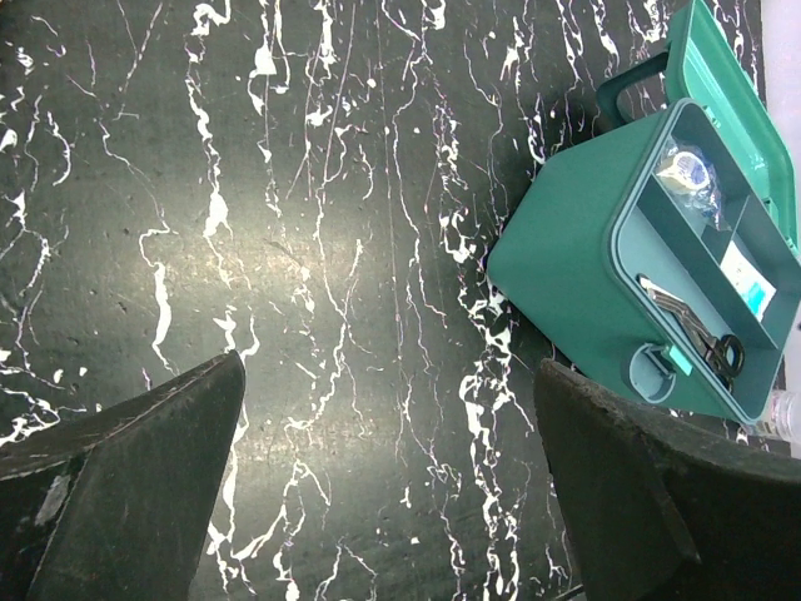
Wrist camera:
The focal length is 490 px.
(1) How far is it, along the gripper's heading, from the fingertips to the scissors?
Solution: 14.0 cm
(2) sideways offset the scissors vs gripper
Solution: 26.7 cm to the right
